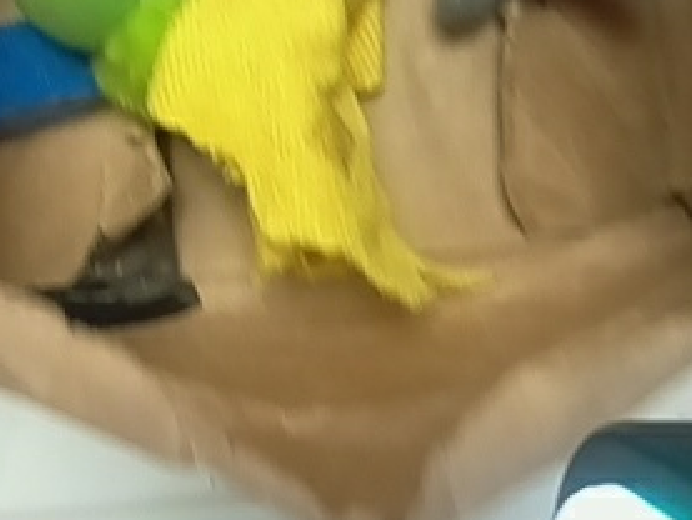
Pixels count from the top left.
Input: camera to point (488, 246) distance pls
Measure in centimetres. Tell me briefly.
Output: Relative to the camera, point (488, 246) sits at a depth of 26.3 cm.
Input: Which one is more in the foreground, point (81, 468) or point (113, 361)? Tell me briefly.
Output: Of point (81, 468) and point (113, 361), the lower depth value goes to point (113, 361).
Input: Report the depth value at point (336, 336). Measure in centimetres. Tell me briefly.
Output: The estimated depth of point (336, 336) from the camera is 24.5 cm.
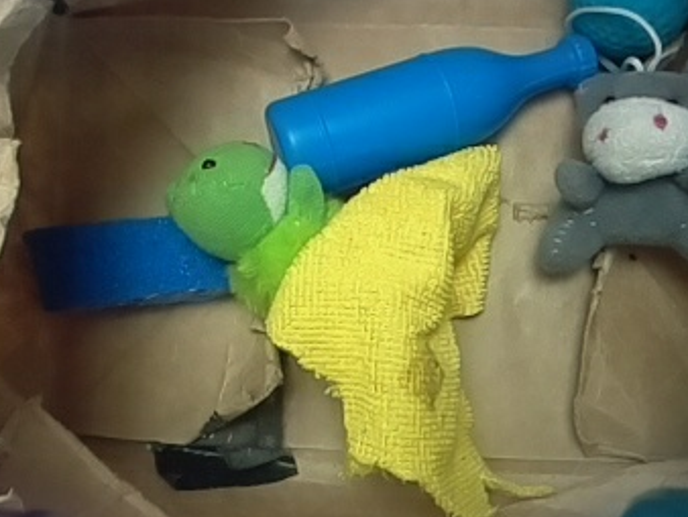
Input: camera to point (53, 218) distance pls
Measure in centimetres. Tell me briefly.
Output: Relative to the camera, point (53, 218) sits at a depth of 23.9 cm.
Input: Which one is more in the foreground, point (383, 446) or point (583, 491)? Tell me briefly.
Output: Of point (383, 446) and point (583, 491), the lower depth value goes to point (383, 446).
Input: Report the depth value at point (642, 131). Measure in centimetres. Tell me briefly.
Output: The estimated depth of point (642, 131) from the camera is 18.7 cm.
